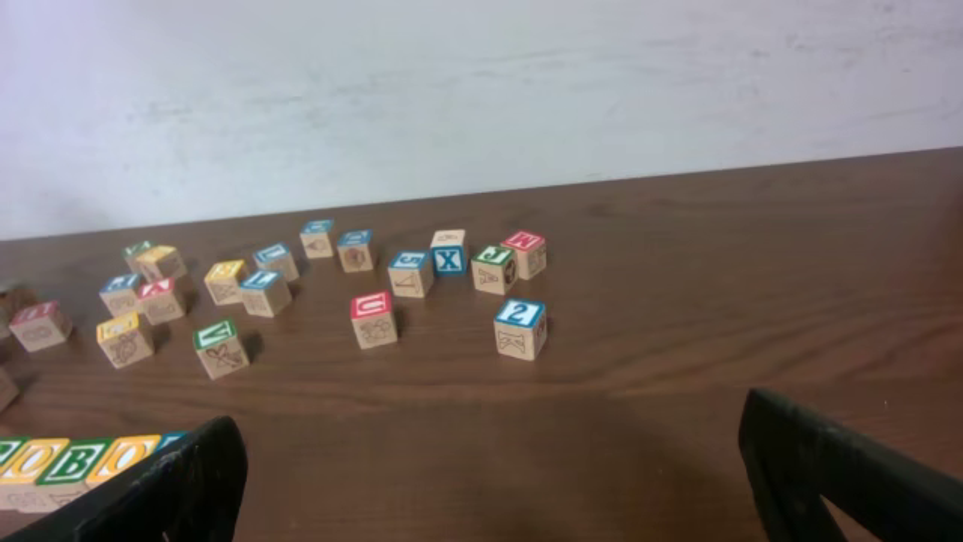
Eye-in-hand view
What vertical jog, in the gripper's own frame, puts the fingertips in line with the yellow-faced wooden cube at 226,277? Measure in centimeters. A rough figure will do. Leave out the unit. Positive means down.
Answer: +12
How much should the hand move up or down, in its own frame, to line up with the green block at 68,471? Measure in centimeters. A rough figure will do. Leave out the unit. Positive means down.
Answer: +15
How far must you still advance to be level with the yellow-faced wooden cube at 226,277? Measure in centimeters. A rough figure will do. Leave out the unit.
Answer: 33
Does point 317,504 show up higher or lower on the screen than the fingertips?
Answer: lower
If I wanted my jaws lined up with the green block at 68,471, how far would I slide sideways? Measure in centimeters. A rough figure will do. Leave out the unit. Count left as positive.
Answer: +23
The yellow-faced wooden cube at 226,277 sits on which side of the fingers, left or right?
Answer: left
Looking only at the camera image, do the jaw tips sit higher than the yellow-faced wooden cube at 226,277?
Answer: no
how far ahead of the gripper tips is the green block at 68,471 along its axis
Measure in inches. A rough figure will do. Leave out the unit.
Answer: 5
